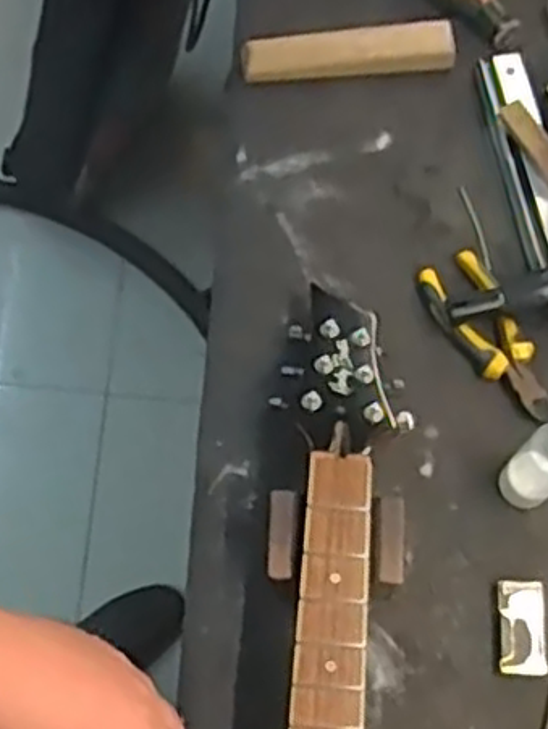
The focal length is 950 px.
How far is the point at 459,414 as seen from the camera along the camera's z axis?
0.765 meters

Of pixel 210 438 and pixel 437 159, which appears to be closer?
pixel 210 438

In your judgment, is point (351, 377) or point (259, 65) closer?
point (351, 377)

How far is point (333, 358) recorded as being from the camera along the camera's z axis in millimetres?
725

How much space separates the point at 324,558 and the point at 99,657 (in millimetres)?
187

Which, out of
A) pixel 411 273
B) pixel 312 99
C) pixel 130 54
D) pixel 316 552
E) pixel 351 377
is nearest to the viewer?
pixel 316 552

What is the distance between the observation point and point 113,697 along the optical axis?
502 millimetres

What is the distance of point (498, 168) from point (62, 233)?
1009 mm

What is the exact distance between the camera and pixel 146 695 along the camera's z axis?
521mm

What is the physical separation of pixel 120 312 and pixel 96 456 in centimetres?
25.4

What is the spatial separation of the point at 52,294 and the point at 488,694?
116.8 centimetres

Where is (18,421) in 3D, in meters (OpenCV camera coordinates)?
(-0.420, 0.096, 1.584)

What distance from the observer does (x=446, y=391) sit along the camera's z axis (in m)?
0.773

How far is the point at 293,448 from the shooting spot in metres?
0.727

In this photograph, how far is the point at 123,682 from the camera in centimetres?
51.1

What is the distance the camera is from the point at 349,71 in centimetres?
88.3

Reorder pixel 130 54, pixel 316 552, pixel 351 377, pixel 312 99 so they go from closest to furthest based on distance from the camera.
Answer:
pixel 316 552 → pixel 351 377 → pixel 312 99 → pixel 130 54

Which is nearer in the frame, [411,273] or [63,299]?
[411,273]

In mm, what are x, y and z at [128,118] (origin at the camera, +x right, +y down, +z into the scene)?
(-223, -369, 1558)

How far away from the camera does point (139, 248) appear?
5.507 ft

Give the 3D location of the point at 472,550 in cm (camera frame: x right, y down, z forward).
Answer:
(15.3, 14.2, 71.8)

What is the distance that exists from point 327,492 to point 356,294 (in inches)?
8.07

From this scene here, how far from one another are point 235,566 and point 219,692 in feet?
0.313
